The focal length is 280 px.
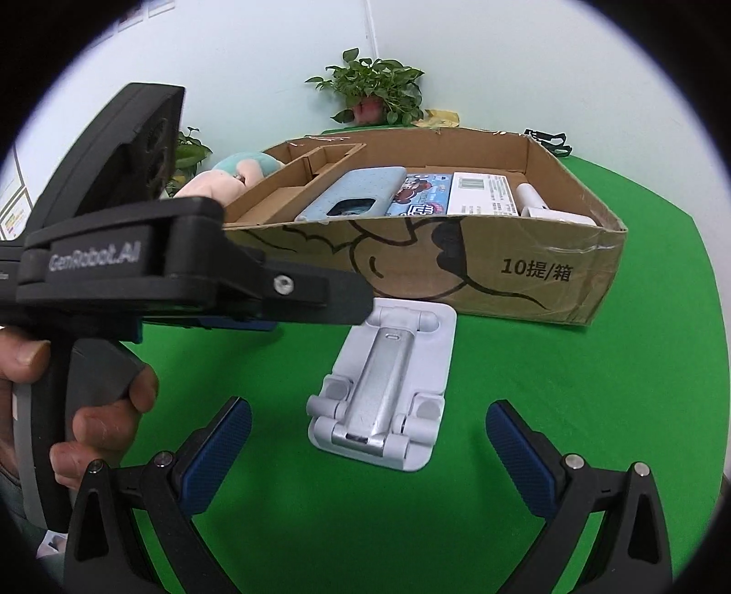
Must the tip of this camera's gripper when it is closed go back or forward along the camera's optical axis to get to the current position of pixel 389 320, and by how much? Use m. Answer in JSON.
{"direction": "forward", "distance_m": 0.030}

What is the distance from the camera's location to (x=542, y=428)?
12.0cm

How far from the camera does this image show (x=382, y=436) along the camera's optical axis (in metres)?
0.112

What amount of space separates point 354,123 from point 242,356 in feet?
4.167

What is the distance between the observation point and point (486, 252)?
0.472 feet

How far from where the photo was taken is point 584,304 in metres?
0.143

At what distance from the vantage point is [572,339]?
15.4cm

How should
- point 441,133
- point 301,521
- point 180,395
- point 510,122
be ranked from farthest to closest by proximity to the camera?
point 510,122 → point 441,133 → point 180,395 → point 301,521

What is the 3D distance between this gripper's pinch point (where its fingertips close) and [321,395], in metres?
0.030

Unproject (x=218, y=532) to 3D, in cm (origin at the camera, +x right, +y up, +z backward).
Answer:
(-7.9, -11.4, -9.9)

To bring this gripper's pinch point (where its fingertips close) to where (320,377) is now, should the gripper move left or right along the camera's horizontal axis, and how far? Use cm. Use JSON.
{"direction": "left", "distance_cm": 2.9}

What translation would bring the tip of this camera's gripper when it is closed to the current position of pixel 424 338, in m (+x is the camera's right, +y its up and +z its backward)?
(0.031, 0.024, -0.025)

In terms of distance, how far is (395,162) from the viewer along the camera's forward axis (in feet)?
1.378

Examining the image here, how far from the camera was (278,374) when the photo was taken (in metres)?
0.170

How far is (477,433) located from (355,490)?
2.63 inches

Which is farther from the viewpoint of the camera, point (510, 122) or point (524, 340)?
point (510, 122)

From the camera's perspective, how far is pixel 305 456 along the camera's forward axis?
130 millimetres

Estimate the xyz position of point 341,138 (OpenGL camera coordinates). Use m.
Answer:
(-0.046, 0.307, -0.412)

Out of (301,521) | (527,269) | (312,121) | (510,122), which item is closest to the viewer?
(301,521)

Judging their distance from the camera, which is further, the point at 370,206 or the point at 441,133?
the point at 441,133

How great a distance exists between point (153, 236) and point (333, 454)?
0.408 ft

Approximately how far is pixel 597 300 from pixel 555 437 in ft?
0.301

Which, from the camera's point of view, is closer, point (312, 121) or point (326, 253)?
point (326, 253)

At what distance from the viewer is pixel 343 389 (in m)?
0.144

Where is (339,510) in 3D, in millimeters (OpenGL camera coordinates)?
(-13, -91, -108)

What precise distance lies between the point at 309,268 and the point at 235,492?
0.125m

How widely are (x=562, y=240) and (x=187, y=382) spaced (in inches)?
10.29
